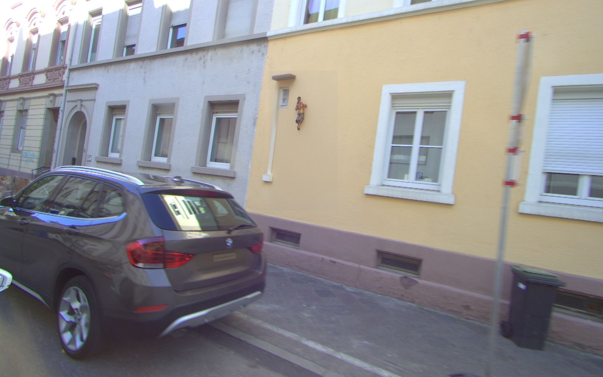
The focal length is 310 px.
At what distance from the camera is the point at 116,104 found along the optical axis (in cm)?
990

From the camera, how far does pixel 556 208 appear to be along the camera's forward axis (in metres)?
4.26

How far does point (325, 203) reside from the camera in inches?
238

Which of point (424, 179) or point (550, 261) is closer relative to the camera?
point (550, 261)

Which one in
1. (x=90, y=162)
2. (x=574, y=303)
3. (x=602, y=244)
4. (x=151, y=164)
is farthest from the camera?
(x=90, y=162)

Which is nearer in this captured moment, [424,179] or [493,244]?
[493,244]

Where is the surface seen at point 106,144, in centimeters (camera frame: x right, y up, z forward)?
(-649, 167, 1024)

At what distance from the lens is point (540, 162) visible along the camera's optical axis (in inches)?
175

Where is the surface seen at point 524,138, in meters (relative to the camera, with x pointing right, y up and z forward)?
(1.67, 0.43, 2.34)

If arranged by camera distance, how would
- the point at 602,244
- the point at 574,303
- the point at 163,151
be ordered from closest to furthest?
the point at 602,244 < the point at 574,303 < the point at 163,151

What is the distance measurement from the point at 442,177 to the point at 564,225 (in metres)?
1.73

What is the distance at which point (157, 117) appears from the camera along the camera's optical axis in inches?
360

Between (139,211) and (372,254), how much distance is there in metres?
3.97

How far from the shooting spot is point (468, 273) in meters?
4.72

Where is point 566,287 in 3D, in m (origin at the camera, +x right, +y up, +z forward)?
(3.15, -1.04, 3.71)

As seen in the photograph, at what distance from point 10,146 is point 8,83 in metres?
3.05

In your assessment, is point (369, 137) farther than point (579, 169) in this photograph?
Yes

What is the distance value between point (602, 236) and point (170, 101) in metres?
9.35

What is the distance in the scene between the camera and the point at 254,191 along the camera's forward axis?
694 cm

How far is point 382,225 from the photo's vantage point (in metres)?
5.47

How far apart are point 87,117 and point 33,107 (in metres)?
4.62

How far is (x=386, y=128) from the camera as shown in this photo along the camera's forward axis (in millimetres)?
5566

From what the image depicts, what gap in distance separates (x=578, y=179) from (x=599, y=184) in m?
0.25
